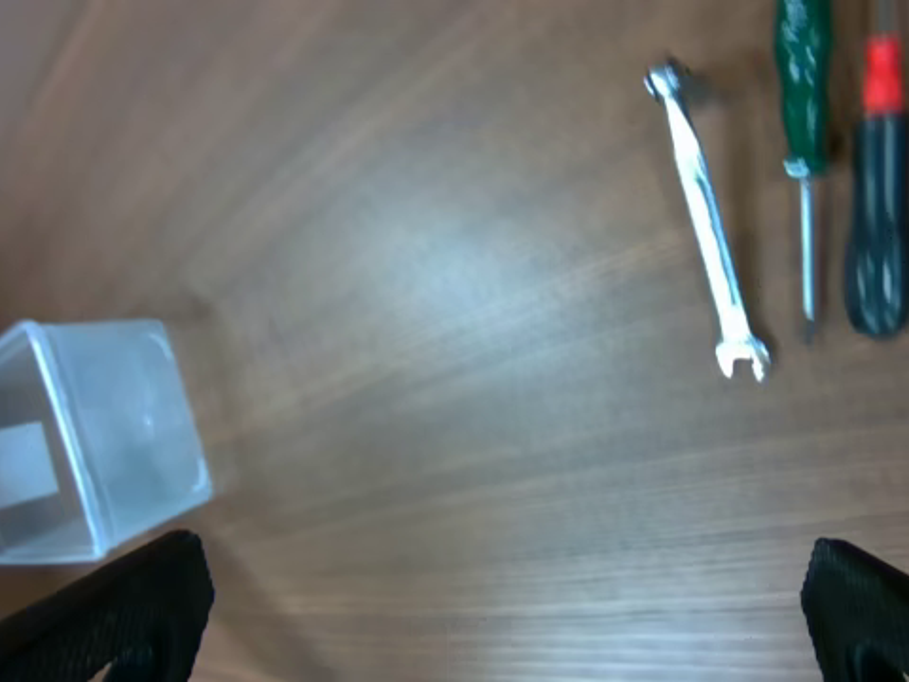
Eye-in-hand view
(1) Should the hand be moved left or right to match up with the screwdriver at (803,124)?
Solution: Right.
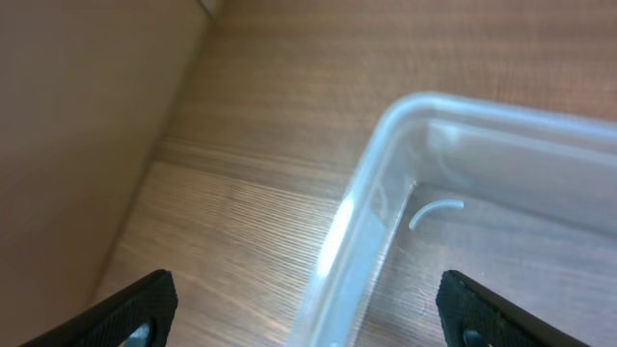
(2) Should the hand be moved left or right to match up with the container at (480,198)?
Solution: Right.
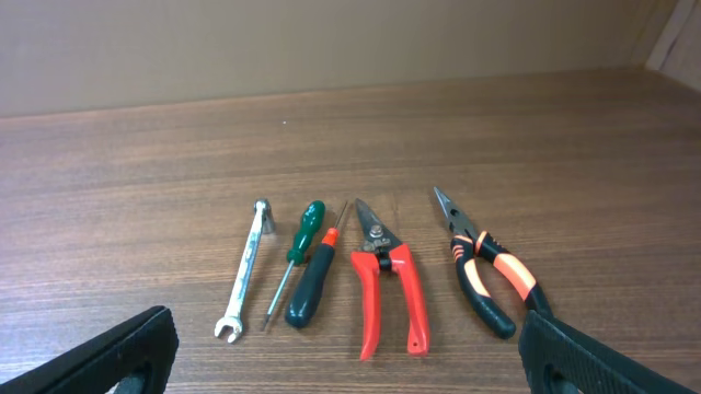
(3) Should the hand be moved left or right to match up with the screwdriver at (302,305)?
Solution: Left.
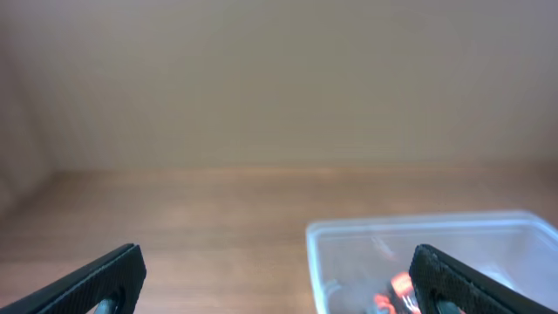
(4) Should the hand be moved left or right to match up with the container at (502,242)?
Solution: Right.
